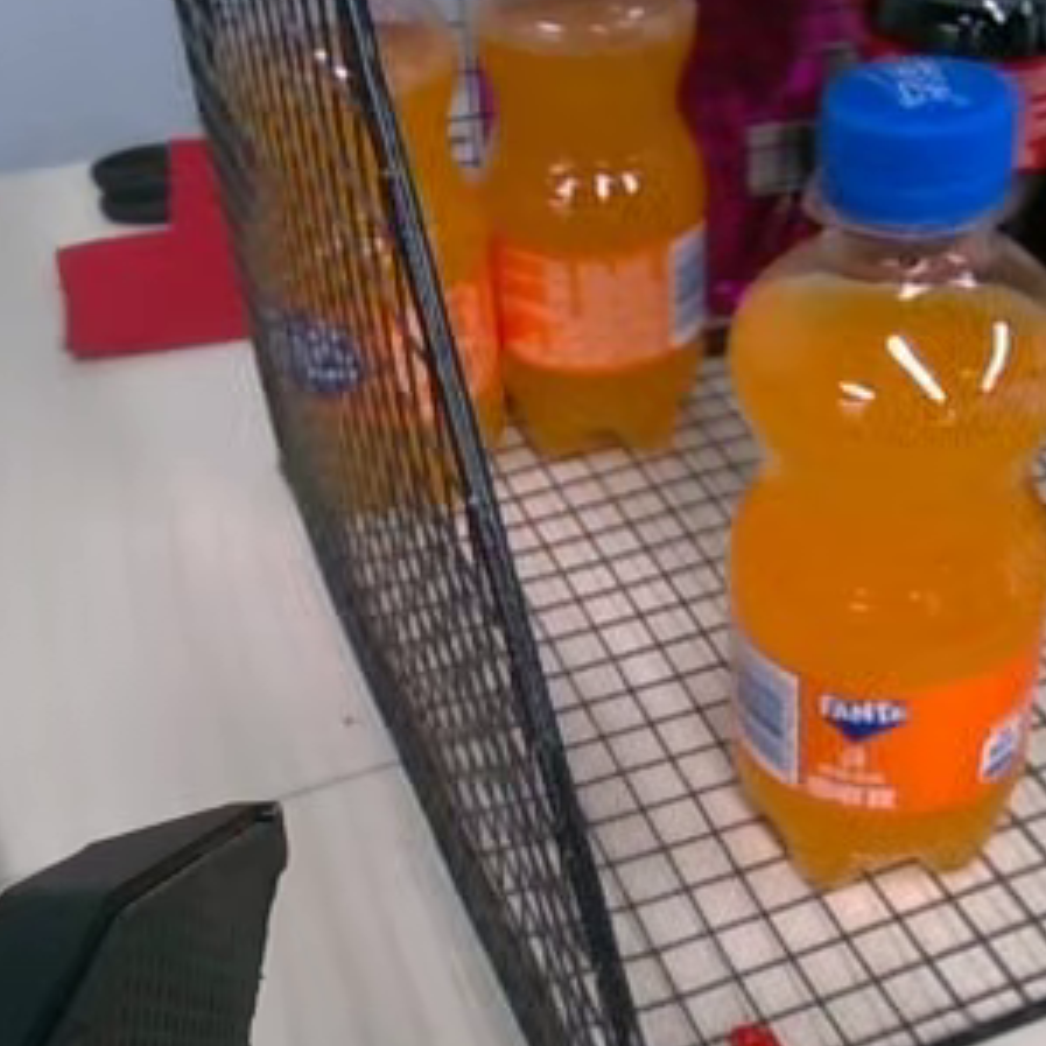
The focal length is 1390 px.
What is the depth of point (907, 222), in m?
0.20
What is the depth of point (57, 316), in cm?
47.4
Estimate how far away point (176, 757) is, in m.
0.33
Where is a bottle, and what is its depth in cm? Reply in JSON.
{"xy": [890, 519], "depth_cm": 23.5}
